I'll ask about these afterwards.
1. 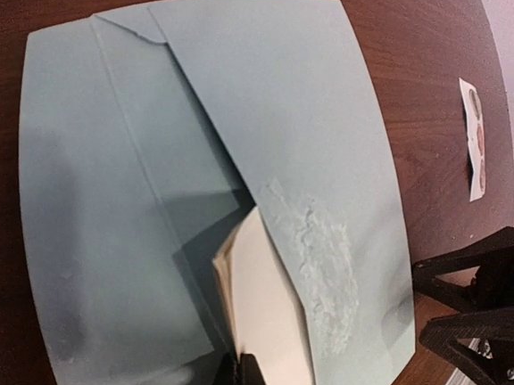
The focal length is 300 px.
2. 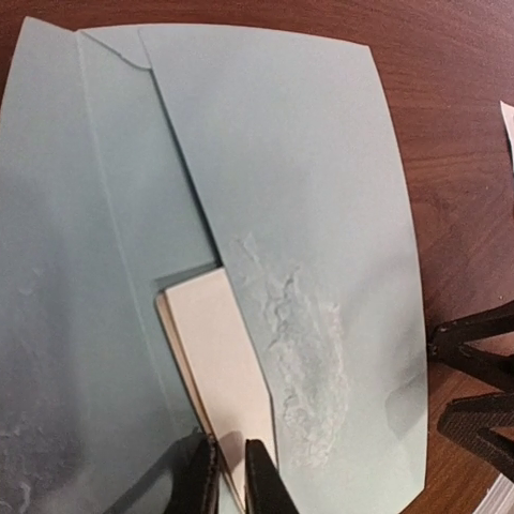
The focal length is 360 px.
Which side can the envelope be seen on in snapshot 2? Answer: left
